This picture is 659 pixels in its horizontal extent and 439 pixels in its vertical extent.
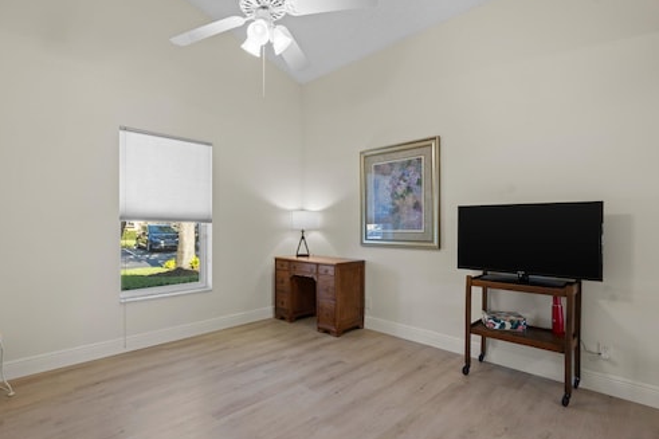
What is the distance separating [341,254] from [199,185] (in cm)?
191

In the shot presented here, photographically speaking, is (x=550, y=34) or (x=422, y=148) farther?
(x=422, y=148)

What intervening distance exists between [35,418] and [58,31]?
3.00 meters

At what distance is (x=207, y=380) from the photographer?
2.72 m

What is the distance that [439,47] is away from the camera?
364cm

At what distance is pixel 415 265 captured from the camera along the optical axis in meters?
3.79

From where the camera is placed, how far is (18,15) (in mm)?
2664

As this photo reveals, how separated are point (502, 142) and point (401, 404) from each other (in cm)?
231

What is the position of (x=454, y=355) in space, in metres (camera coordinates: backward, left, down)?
(-3.42, -1.15, 1.27)

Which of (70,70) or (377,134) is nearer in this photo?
(70,70)

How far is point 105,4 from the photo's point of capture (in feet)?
10.3

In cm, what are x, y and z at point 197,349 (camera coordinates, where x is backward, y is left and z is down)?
(-335, 130, 128)

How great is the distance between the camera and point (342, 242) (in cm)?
450

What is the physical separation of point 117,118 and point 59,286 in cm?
160

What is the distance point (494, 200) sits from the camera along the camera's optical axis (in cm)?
328

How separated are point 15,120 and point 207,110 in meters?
1.76

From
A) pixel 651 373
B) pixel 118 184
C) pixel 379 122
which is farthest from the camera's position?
pixel 379 122

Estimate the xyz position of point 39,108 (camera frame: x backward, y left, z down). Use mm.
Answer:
(-2764, 2399, -920)

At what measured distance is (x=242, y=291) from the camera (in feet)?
14.0

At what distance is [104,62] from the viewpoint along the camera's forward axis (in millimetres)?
3134

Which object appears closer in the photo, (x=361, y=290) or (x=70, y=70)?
(x=70, y=70)

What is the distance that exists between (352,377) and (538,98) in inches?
107

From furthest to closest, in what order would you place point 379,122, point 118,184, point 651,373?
point 379,122, point 118,184, point 651,373
